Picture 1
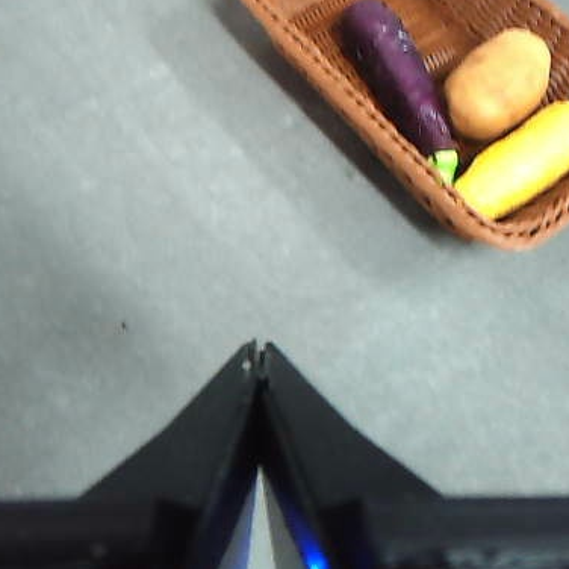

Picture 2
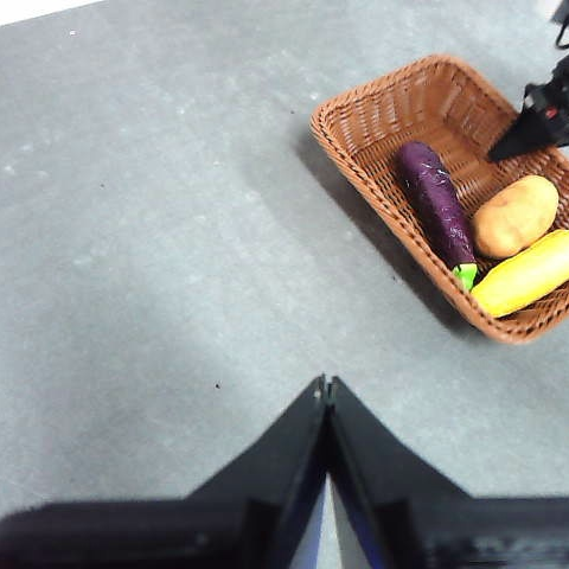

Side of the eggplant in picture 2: right.
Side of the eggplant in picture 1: right.
